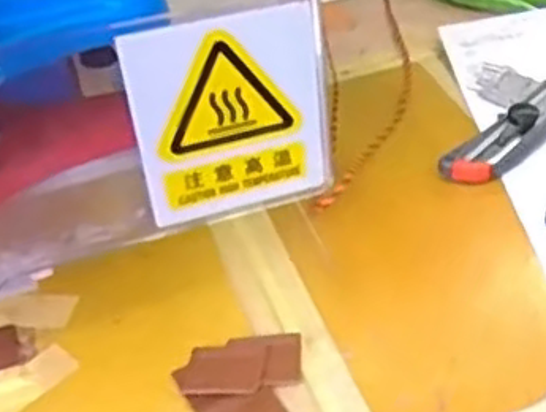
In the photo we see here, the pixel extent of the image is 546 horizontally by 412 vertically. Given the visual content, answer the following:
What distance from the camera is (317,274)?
0.536 metres

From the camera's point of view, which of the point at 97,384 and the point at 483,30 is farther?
the point at 483,30

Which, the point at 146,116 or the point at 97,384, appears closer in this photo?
the point at 146,116

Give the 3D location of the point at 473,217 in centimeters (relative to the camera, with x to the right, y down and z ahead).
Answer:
(12.5, 0.8, 56.3)

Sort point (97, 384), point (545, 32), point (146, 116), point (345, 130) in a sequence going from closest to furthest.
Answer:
1. point (146, 116)
2. point (97, 384)
3. point (345, 130)
4. point (545, 32)

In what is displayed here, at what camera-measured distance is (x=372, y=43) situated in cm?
73.8

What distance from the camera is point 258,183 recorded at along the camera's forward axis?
42.9 centimetres

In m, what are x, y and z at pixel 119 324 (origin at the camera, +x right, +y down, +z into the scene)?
(-0.082, 0.064, 0.525)

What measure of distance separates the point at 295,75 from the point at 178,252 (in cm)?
17.5

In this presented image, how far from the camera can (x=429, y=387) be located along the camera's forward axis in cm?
47.2

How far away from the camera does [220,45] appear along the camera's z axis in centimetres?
38.1

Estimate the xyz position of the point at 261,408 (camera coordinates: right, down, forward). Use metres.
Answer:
(-0.005, 0.099, 0.464)

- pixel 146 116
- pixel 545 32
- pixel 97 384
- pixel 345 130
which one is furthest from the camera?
pixel 545 32

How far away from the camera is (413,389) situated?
471 mm

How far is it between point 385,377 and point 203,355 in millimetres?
95

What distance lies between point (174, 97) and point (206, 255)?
0.165m

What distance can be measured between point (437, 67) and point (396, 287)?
0.764 feet

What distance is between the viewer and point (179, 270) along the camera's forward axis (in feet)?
1.755

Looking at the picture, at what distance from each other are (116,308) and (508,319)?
21.8 cm

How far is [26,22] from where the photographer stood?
1.329 ft

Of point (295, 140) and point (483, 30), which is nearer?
point (295, 140)

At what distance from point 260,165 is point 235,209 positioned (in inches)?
1.02

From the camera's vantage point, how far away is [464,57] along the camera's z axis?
0.694 m
